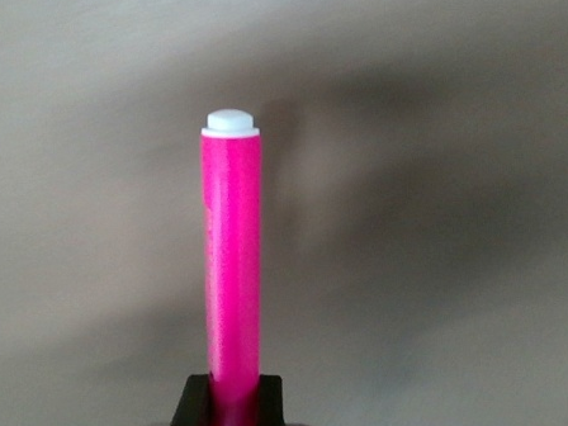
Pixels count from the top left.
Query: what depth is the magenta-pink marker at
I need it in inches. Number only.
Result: 5.0
